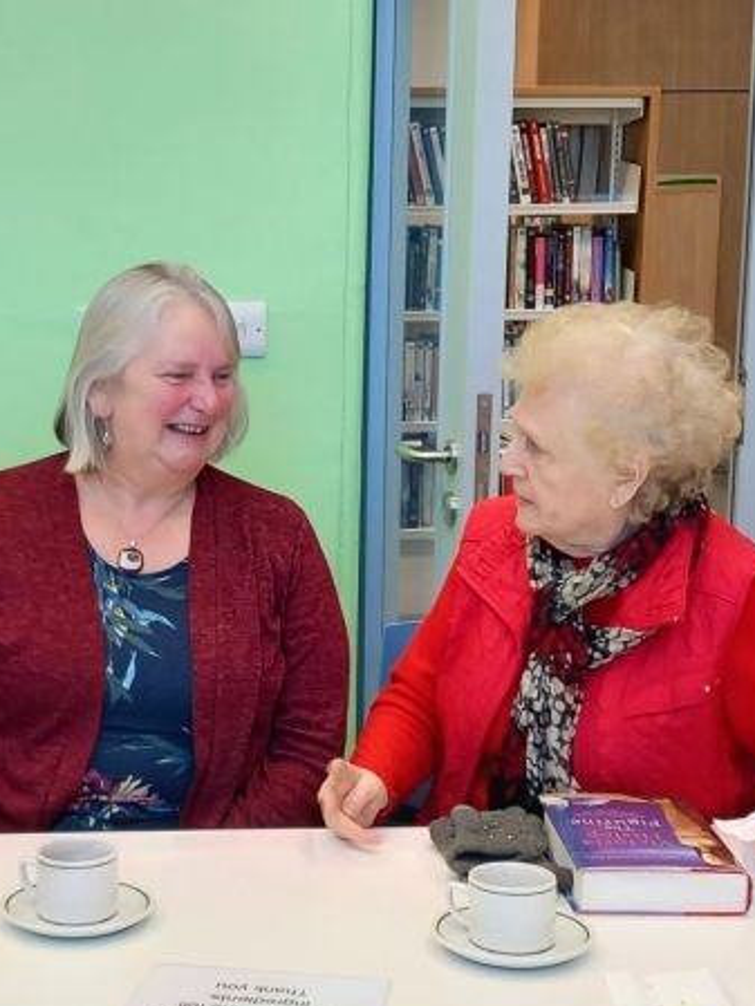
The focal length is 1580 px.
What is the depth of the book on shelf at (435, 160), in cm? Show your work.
Edges: (432, 125), (439, 204)
Physical size ≈ 15.3 cm
Apparent size = sqrt((439 - 432)^2 + (204 - 125)^2) = 79 px
Depth = focal length * physical size / apparent size = 1580 * 15.3 / 79 = 306.0 cm
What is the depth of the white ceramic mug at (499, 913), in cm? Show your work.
Edges: (452, 912), (558, 911)
Physical size ≈ 9.2 cm
Apparent size = sqrt((558 - 452)^2 + (912 - 911)^2) = 106 px
Depth = focal length * physical size / apparent size = 1580 * 9.2 / 106 = 137.1 cm
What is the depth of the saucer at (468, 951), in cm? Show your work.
Edges: (433, 939), (591, 942)
Physical size ≈ 14.0 cm
Apparent size = sqrt((591 - 433)^2 + (942 - 939)^2) = 158 px
Depth = focal length * physical size / apparent size = 1580 * 14.0 / 158 = 140.0 cm
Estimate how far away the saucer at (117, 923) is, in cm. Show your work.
Edges: (2, 915), (154, 910)
Physical size ≈ 13.9 cm
Apparent size = sqrt((154 - 2)^2 + (915 - 910)^2) = 152 px
Depth = focal length * physical size / apparent size = 1580 * 13.9 / 152 = 144.5 cm
